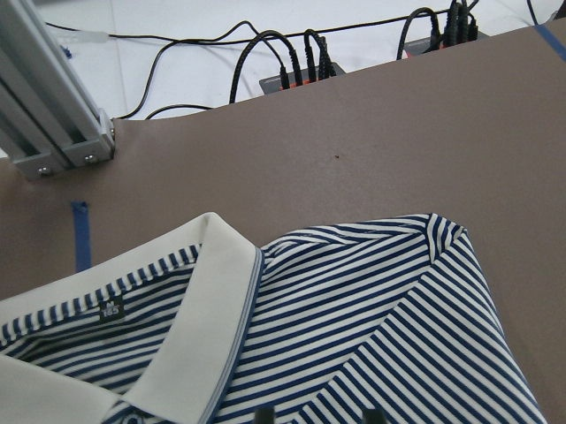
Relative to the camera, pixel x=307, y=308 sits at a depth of 244 millimeters.
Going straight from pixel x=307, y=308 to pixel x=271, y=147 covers 127 millimeters.
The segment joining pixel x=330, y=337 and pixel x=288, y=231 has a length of 75 millimeters.
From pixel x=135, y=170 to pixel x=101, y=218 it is 44 millimeters.
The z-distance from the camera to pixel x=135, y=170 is 303 millimeters.
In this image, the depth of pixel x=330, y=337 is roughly 236 millimeters.
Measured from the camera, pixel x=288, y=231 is 275 millimeters away.
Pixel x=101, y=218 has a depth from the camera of 285 millimeters.
